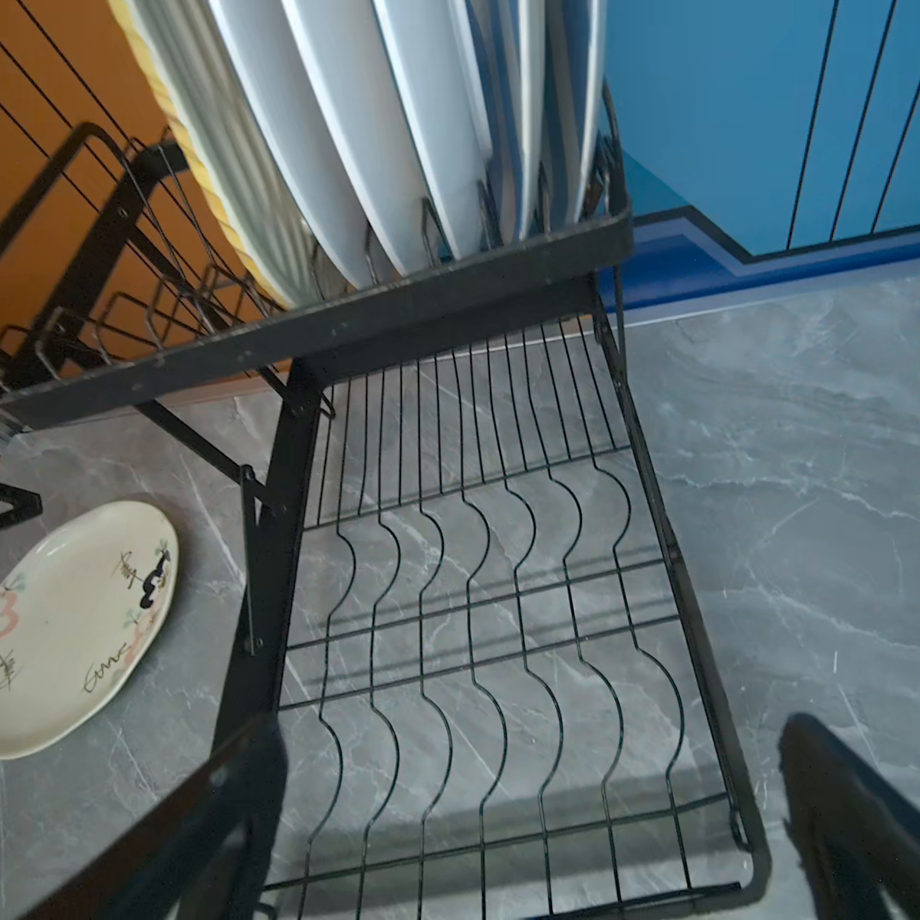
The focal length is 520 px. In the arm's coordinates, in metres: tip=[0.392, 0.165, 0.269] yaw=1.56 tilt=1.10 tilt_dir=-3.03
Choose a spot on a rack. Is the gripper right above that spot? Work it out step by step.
Rack: at (474, 656)
Where the gripper would land: (637, 814)
Gap right in the image ≈ -0.104 m
Gap up in the image ≈ 0.087 m
Image right, in the arm's axes = (cos(yaw), sin(yaw)) = (cos(1.56), sin(1.56)) = (0.011, 1.000)
Image up, in the arm's axes = (-sin(yaw), cos(yaw)) = (-1.000, 0.011)
Move = gap right × image right + gap up × image up = -0.104 × (0.011, 1.000) + 0.087 × (-1.000, 0.011) = (-0.088, -0.103) m
Goal = tip + move = (0.392, 0.165) + (-0.088, -0.103) = (0.304, 0.062) m
Length of the move = √((-0.088)² + (-0.103)²) = 0.135 m
Lined up (within 0.02 m)? 0.135 ≥ 0.02, so no
